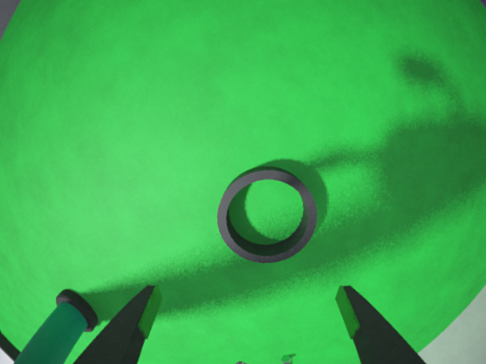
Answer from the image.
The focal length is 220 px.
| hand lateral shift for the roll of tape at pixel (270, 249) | Right: 22mm |
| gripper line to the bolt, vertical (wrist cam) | Down: 263mm |
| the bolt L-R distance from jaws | Right: 57mm |
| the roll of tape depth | 227mm |
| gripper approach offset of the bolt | 86mm |
